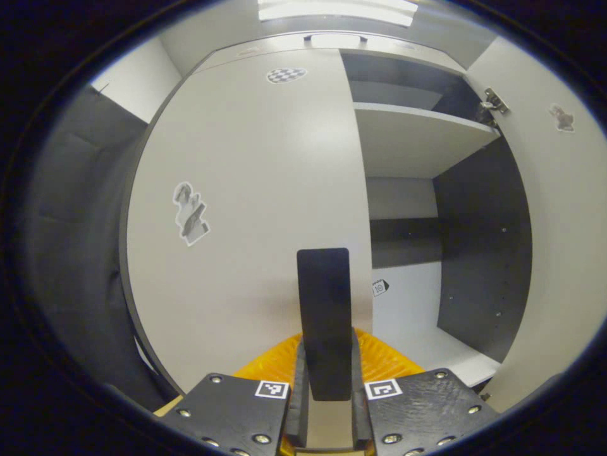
**Next: the shoe cabinet near (422,139) or pixel (470,206), which is closer to the camera?**
The shoe cabinet near (422,139), by the look of it.

**Could you estimate how far pixel (342,323) is from the camera?**
10.2 cm from the camera.

**How long would a straight line from the shoe cabinet near (422,139) to pixel (240,354) be?**
About 40.2 cm apart.

**distance from camera to pixel (466,292)?**
Roughly 30.8 cm from the viewpoint.

**Is pixel (240,354) or is pixel (309,326) the farther one from the camera?**
Probably pixel (240,354).

